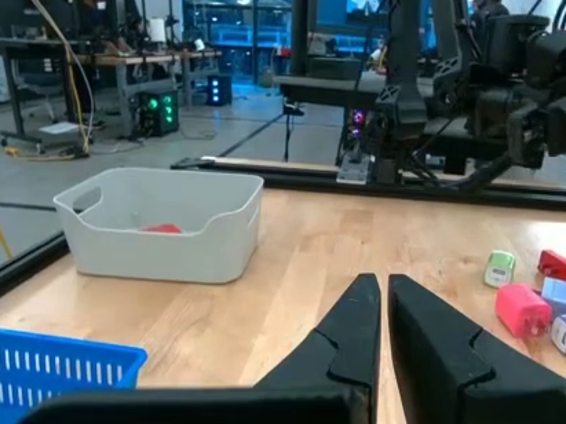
[request] Next: pixel (499, 230) or pixel (35, 216), which is closer to the camera?
[reply] pixel (499, 230)
[request] Depth to pixel (316, 57), please. (Unit: centimeters) Just the number.
[reply] 105.9
[request] Can you tell how far pixel (8, 47) is from the camera? (Unit: centimeters) Just the number.
[reply] 340.0
[request] Give the depth of pixel (68, 81) relative to the camera. (Unit: centimeters) Just the number.
[reply] 355.7
[request] Would you say pixel (318, 249) is behind pixel (515, 310), depth-wise, from the camera's view? (yes/no)
[reply] yes
